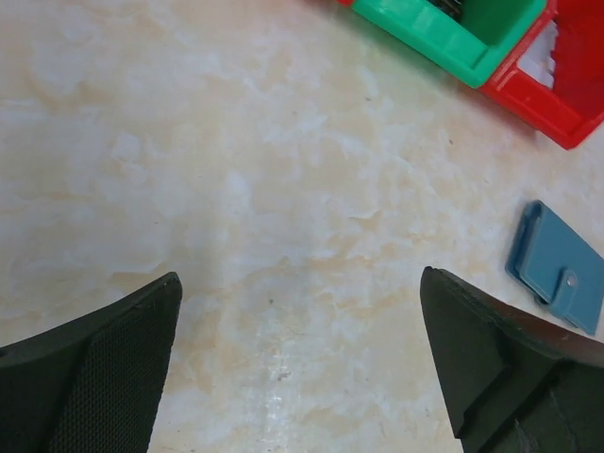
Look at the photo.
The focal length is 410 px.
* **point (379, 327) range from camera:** 27.6 cm
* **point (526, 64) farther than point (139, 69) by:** 14.3 cm
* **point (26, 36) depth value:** 21.0 cm
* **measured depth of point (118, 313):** 10.0 cm
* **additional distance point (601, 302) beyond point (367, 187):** 7.1 cm
